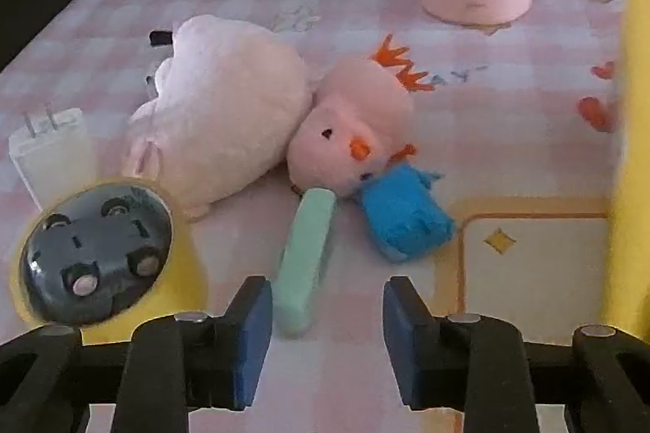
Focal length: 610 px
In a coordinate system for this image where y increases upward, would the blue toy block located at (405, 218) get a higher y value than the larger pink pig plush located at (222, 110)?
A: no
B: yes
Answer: A
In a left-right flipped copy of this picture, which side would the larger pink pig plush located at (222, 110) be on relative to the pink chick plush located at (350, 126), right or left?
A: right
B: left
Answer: A
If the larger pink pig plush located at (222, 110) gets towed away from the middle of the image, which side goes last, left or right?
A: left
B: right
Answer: B
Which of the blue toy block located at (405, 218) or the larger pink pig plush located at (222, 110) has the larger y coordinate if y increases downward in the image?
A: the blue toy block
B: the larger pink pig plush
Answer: A
